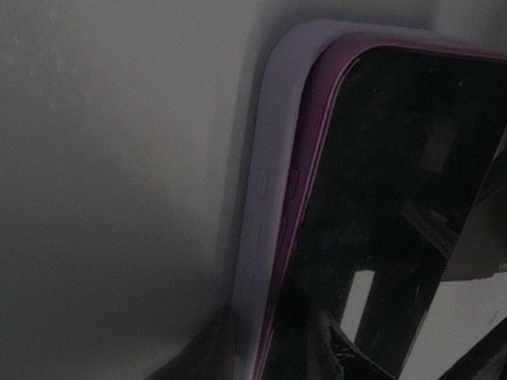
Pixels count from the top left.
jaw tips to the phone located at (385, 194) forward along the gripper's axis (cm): 2
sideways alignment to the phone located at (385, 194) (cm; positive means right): 3
